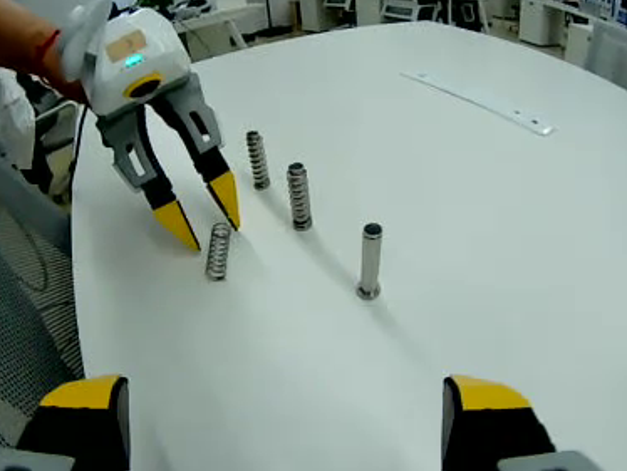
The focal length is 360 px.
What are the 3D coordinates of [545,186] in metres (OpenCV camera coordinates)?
(0.253, -0.049, 0.321)

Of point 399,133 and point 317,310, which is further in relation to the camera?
point 399,133

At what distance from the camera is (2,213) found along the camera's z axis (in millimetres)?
256

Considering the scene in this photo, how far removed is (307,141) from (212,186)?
0.18 m

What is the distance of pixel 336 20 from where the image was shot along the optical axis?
4147 mm

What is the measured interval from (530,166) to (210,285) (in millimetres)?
362

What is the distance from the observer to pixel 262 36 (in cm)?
434.9

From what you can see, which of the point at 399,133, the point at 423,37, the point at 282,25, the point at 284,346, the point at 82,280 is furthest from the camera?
the point at 282,25

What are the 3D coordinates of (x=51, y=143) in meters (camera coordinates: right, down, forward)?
(-1.387, -0.478, 1.450)

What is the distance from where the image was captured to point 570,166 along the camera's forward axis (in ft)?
1.14

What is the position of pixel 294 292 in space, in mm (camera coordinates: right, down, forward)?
(-13, 41, 250)

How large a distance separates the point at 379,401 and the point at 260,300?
0.11m

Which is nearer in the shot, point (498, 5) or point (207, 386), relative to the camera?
point (207, 386)

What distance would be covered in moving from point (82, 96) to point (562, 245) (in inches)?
16.99

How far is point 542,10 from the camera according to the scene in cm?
348.7

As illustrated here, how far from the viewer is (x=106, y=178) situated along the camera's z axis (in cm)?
39.3

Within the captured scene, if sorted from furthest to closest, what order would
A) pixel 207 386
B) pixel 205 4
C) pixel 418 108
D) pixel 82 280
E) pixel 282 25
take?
pixel 282 25
pixel 205 4
pixel 418 108
pixel 82 280
pixel 207 386

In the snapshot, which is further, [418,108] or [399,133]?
[418,108]

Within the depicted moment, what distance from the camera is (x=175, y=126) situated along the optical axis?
0.26 metres

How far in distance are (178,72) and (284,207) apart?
0.512 feet

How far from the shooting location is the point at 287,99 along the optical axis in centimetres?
52.5

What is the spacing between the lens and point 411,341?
213 millimetres

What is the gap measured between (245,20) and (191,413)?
5079 millimetres
